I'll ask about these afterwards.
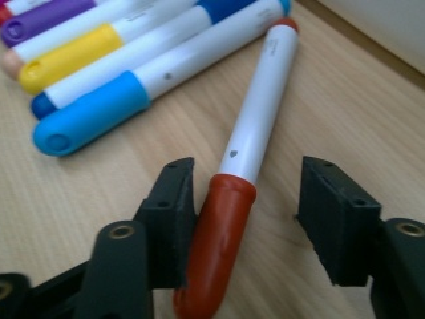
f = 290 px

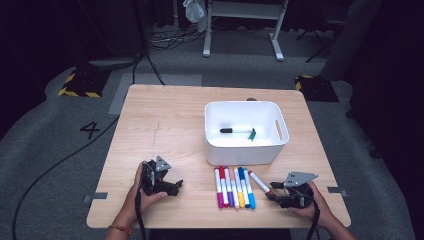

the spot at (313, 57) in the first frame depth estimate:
142 mm
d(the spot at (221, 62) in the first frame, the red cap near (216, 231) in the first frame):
91 mm
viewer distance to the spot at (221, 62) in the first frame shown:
143 mm
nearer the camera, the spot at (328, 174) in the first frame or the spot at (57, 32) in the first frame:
the spot at (328, 174) in the first frame
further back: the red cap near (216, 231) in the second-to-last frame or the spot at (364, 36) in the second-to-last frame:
the spot at (364, 36) in the second-to-last frame
